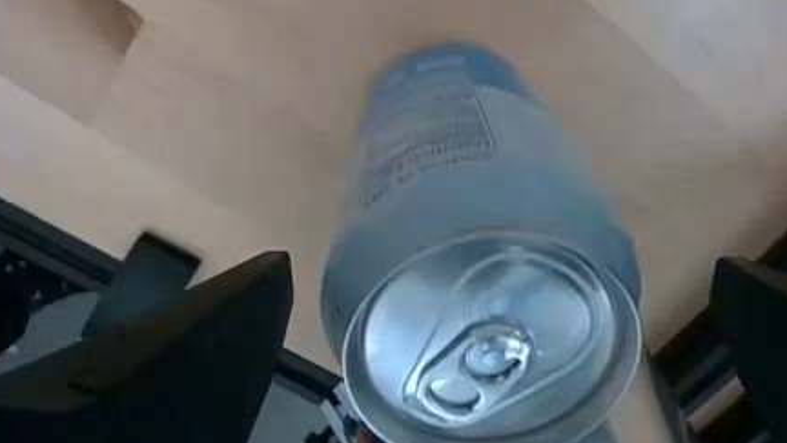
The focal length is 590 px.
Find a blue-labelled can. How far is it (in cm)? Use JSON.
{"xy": [483, 276], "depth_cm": 10.2}
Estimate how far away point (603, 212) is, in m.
0.114
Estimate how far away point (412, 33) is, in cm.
20.4
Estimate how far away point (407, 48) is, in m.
0.206
